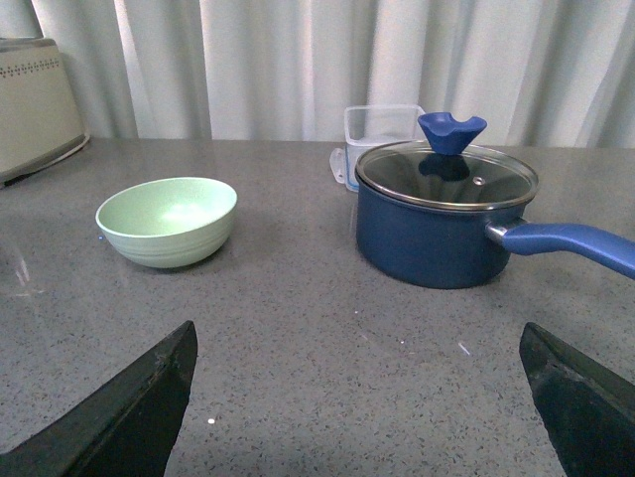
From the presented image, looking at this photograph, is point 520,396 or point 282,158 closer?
point 520,396

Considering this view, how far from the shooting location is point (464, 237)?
332 millimetres

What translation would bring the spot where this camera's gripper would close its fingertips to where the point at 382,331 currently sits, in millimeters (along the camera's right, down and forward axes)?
(45, 50, 222)

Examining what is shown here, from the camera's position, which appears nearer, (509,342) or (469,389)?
(469,389)

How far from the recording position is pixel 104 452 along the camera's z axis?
6.4 centimetres

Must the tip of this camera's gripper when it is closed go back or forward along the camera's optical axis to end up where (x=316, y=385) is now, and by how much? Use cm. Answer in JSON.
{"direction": "forward", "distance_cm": 17.6}

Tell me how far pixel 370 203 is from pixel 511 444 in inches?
8.68

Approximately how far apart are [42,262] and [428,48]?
0.661 m

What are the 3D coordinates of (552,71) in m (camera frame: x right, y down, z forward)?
(0.432, -0.317, 0.722)

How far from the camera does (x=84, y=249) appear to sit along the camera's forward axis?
429 mm

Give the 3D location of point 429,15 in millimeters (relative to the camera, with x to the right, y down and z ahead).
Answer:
(185, -379, 653)

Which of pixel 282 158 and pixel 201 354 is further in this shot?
pixel 282 158

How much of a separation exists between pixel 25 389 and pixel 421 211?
32.3 centimetres

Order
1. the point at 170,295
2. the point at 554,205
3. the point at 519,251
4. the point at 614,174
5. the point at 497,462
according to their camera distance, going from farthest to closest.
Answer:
the point at 614,174 → the point at 554,205 → the point at 170,295 → the point at 519,251 → the point at 497,462

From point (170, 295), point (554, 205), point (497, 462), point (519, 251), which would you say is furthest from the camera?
point (554, 205)

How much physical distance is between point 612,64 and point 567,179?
9.41 inches

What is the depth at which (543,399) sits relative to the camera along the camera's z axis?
0.091m

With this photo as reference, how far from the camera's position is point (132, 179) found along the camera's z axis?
609 mm

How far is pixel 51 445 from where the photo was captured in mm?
61

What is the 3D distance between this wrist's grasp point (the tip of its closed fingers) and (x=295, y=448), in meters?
0.172

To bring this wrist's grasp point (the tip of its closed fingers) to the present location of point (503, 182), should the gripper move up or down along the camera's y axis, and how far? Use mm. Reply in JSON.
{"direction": "up", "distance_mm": 77}

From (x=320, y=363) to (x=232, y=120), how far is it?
0.606 meters

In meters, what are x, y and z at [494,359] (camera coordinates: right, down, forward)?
(0.133, 0.088, 0.297)

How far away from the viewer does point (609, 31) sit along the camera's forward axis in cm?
64.3

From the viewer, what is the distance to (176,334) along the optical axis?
9.1 centimetres

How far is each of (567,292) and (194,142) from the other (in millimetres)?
661

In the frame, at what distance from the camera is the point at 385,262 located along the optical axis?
1.255ft
